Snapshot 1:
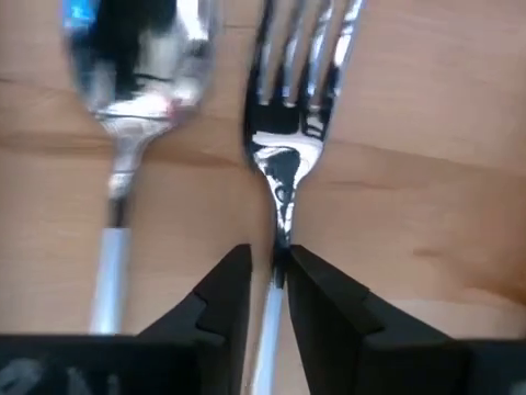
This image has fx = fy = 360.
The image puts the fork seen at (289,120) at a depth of 0.102 m.
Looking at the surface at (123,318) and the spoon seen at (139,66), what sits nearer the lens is the spoon seen at (139,66).
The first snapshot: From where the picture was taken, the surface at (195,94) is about 0.093 m away.
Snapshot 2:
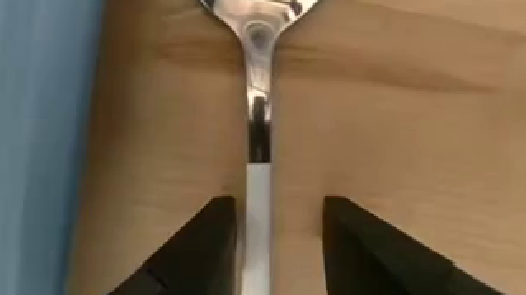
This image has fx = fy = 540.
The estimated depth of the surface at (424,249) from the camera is 0.082 m.
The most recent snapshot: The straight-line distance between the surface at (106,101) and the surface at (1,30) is 0.024 m.
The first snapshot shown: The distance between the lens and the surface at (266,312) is 0.114 m.
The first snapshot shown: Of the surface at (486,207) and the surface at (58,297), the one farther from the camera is the surface at (486,207).
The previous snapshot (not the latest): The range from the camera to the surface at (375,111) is 0.113 m.
